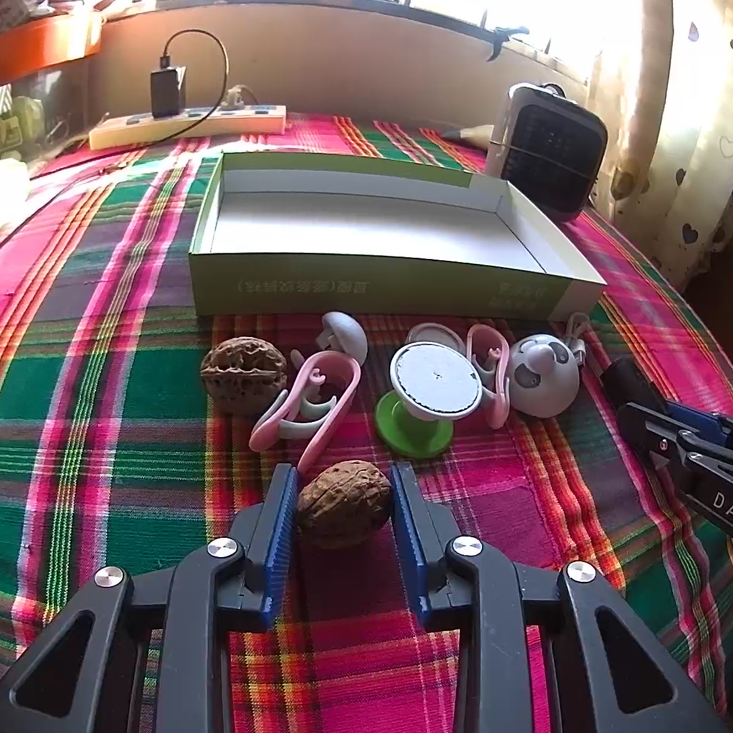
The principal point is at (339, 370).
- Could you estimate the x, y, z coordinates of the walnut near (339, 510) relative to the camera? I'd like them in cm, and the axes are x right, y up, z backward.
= (0.0, -3.7, -10.2)
